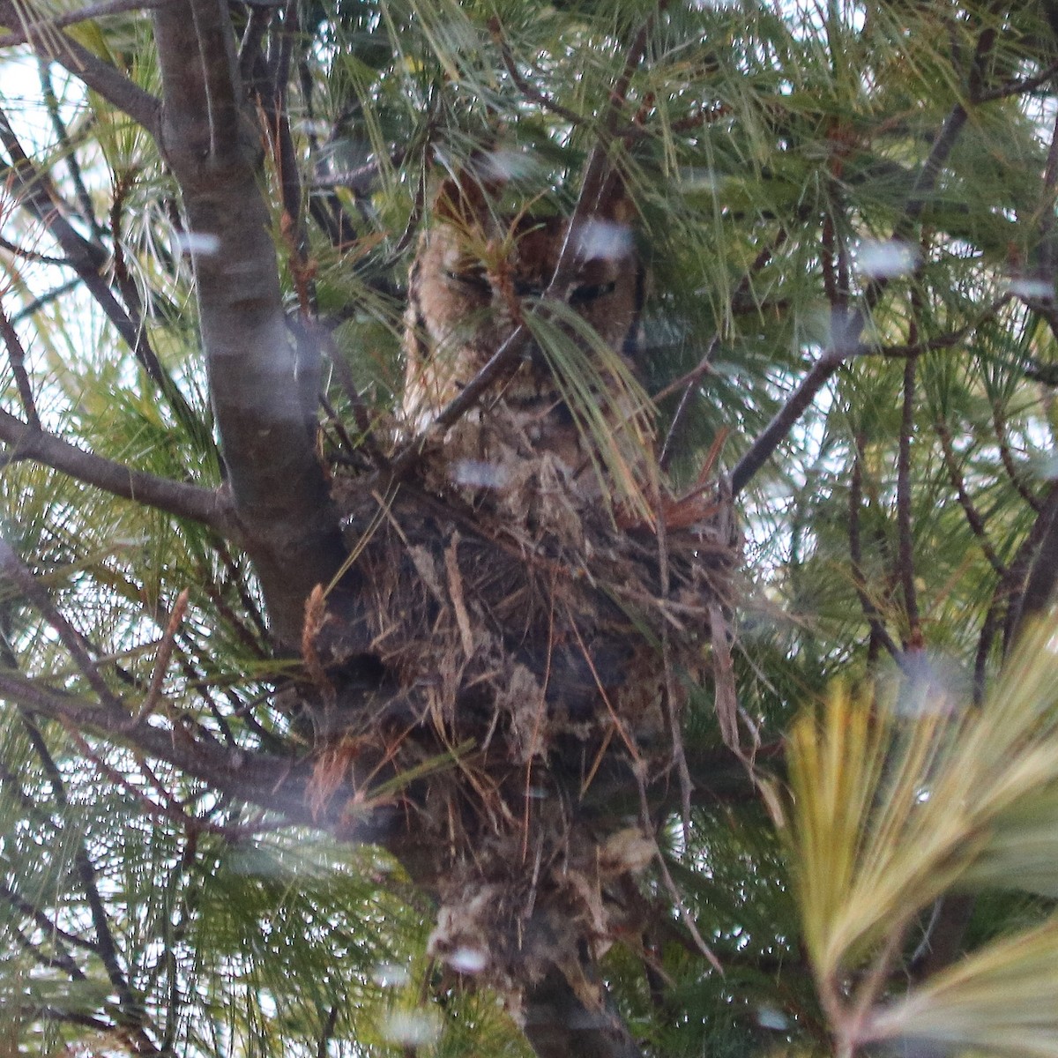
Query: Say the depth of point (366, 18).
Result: 101.5 cm, roughly.
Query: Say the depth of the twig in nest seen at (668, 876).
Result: 90.0 cm, roughly.
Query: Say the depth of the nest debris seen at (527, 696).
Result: 95.1 cm, roughly.
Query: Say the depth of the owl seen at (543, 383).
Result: 113.8 cm, roughly.
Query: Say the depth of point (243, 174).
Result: 83.0 cm, roughly.
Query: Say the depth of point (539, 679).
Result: 96.1 cm, roughly.
